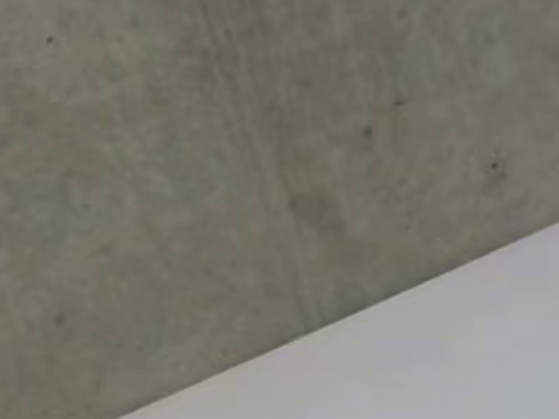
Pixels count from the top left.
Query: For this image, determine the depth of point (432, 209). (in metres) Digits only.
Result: 0.787
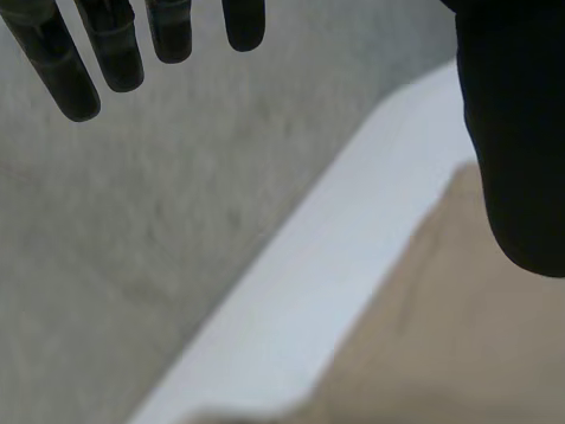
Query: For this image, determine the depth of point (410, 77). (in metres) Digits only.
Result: 1.043
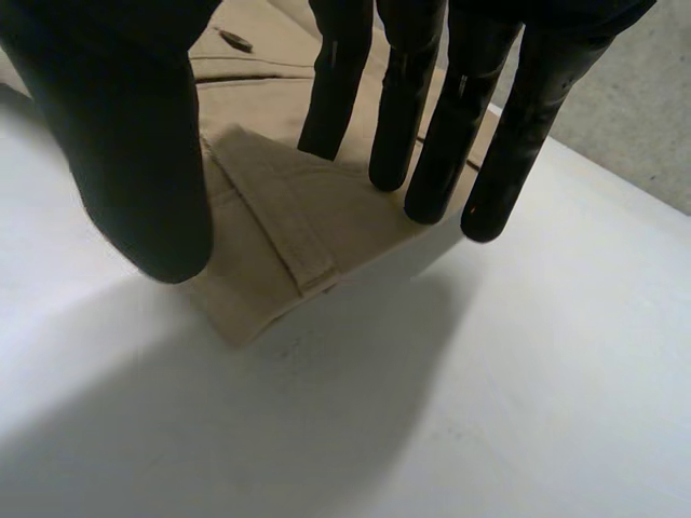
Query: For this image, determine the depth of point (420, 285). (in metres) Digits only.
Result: 0.330
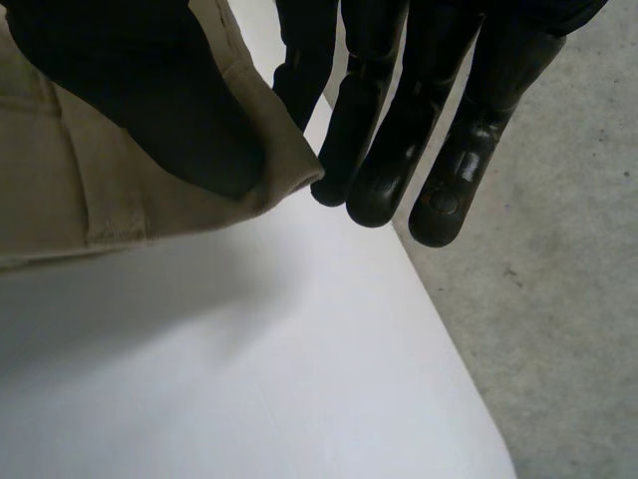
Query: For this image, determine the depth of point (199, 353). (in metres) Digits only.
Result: 0.269
